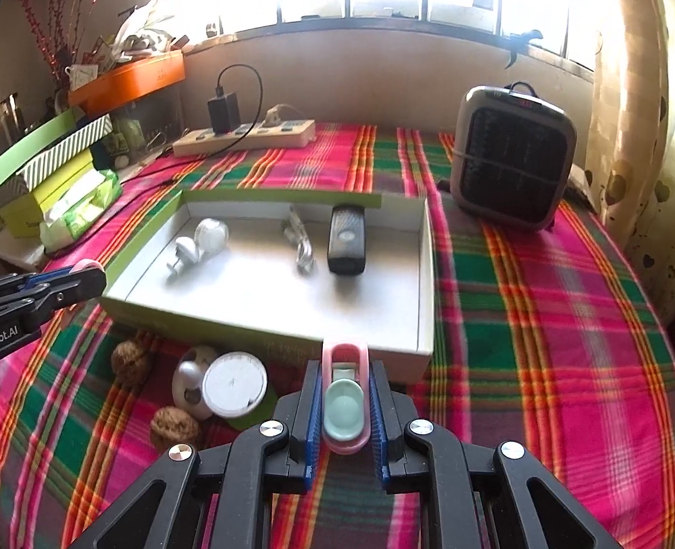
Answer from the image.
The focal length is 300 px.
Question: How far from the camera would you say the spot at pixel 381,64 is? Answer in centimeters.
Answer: The depth is 45.0 cm.

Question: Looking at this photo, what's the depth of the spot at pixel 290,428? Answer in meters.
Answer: Roughly 0.077 m from the viewpoint.

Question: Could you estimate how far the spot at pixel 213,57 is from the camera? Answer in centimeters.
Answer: Estimated at 48.3 cm.

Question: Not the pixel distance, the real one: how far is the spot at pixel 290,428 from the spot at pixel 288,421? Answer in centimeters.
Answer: Approximately 0.4 cm.

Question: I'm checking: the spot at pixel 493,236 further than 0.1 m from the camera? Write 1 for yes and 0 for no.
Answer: 1

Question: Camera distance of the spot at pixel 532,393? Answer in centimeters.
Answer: 14.7 cm, roughly.

